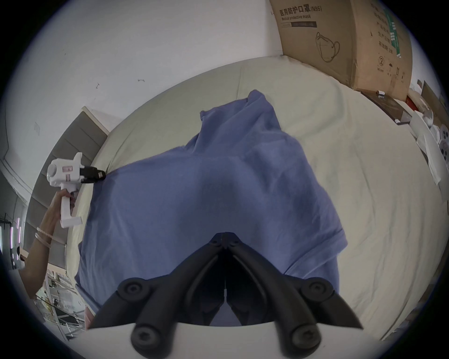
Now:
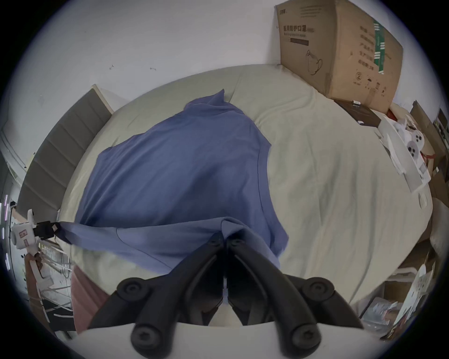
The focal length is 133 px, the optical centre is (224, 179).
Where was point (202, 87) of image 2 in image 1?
[196, 93]
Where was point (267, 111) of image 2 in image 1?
[293, 118]
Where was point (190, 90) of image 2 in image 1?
[182, 99]
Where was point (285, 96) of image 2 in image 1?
[308, 92]
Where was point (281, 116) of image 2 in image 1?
[316, 126]
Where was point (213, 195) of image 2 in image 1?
hidden
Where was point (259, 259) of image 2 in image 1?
on the gripper
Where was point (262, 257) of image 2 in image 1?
on the gripper
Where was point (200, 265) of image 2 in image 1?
on the gripper
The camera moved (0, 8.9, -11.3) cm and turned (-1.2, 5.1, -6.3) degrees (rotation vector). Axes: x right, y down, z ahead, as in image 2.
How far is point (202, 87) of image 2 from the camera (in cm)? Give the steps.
Same point in image 1: (196, 93)
Lens distortion: too large to triangulate
Depth by eye ~ 52.3 cm
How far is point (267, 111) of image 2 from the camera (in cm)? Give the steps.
Same point in image 1: (293, 118)
Lens distortion: too large to triangulate
Depth by eye ~ 32.8 cm
